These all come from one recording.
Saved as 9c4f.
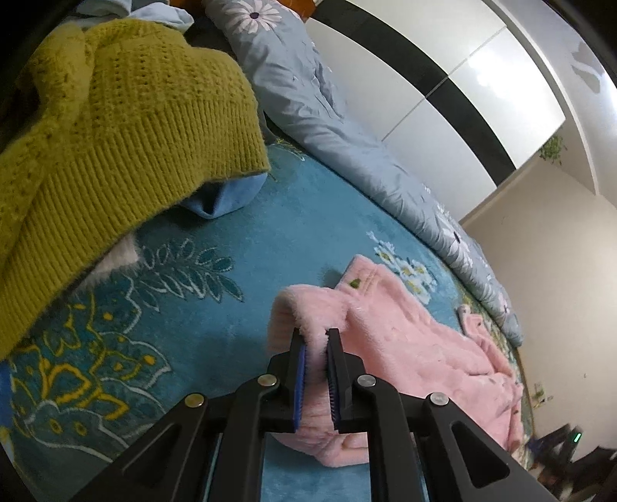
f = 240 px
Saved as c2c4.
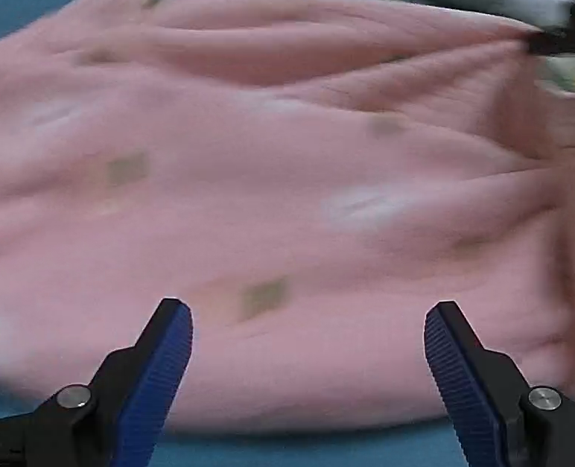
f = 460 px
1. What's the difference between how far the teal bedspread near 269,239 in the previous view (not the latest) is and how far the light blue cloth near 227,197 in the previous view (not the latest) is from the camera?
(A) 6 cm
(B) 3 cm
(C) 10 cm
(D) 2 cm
A
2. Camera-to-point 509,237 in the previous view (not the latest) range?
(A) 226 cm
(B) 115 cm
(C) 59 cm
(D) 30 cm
A
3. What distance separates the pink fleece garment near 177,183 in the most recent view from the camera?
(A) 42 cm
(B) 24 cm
B
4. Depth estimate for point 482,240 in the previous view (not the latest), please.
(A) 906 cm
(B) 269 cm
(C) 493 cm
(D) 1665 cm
B
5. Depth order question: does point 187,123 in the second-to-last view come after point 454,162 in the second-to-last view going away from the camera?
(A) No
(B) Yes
A
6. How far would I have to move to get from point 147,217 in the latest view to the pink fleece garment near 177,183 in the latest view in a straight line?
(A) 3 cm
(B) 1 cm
A
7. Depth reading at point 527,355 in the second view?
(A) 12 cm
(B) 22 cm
B
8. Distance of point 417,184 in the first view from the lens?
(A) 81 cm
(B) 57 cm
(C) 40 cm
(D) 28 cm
A
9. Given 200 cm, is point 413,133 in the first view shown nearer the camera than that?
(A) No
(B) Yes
B
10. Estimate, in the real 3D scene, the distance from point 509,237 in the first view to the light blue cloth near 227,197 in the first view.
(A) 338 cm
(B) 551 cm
A
